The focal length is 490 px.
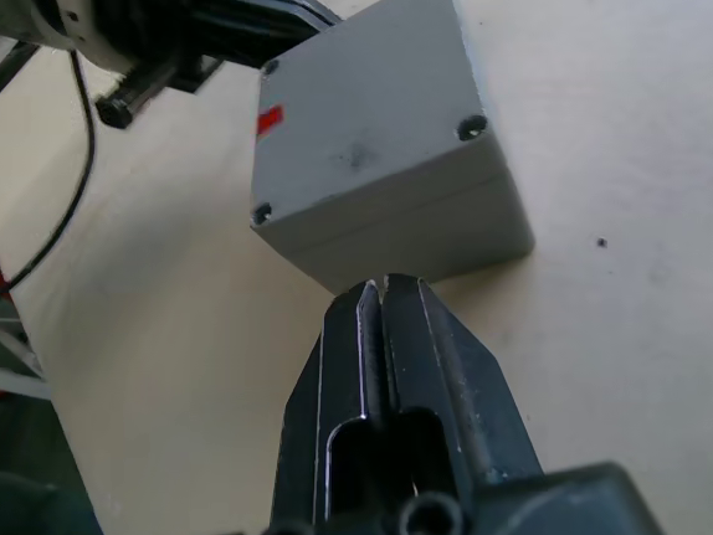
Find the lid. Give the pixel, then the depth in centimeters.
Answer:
(362, 137), 14.0 centimeters

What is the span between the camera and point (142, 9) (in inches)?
7.45

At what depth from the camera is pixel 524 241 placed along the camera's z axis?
16.2cm

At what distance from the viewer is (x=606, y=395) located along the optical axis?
0.139 meters

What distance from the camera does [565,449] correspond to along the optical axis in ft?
0.449

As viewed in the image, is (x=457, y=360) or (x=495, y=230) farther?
(x=495, y=230)

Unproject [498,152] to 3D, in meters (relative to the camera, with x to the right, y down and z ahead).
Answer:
(0.036, -0.029, 0.124)

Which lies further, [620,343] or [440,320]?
[620,343]

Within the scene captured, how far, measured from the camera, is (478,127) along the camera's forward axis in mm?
122

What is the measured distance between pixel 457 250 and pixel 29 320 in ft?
0.960

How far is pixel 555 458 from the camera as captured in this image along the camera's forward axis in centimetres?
13.7

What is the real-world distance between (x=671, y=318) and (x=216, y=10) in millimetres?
196

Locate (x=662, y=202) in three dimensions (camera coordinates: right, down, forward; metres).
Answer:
(0.098, -0.021, 0.155)

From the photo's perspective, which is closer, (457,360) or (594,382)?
(457,360)

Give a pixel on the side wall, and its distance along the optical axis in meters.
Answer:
[411, 230], 0.150 meters

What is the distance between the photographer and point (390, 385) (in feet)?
0.227

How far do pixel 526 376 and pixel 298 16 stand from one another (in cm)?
15.6

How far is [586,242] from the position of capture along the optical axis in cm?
16.0

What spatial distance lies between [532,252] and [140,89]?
159mm
